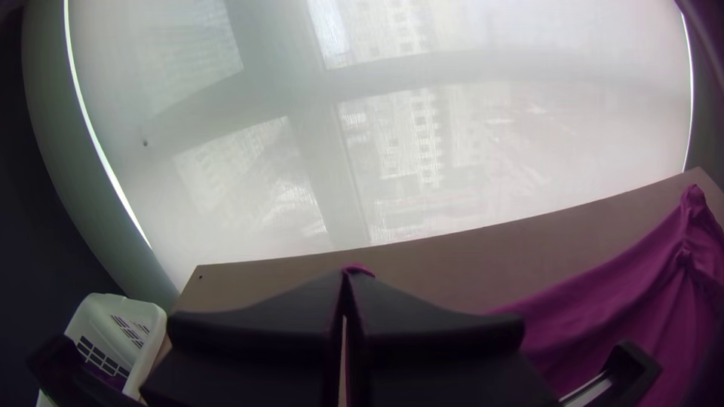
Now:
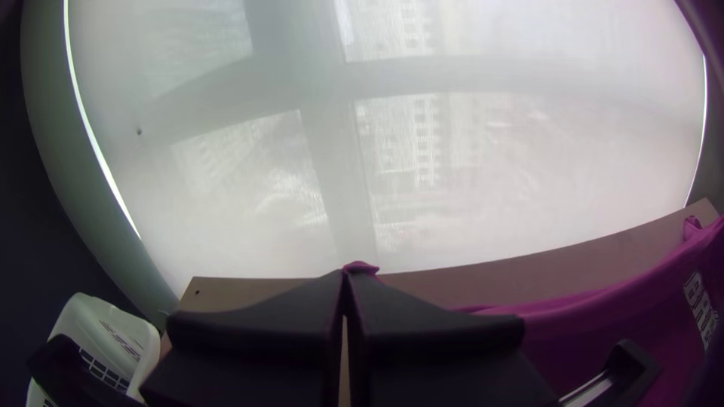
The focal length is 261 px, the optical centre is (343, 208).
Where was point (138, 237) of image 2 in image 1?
[147, 243]
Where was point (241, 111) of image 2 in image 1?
[235, 119]
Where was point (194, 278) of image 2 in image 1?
[198, 267]
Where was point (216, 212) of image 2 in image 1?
[217, 213]
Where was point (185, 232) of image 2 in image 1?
[191, 234]
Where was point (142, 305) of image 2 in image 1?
hidden
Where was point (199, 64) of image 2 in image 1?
[195, 80]
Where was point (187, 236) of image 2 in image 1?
[192, 238]
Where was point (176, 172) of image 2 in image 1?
[180, 178]
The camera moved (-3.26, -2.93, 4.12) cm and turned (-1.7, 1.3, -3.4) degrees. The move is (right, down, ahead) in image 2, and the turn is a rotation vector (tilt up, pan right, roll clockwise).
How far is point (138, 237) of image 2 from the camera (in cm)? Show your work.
In image 1: (147, 243)
Lens distortion: too large to triangulate
Depth by eye ≈ 56.4 cm
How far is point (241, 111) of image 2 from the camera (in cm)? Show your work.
In image 1: (235, 119)
Lens distortion: too large to triangulate
Depth by eye ≈ 35.7 cm
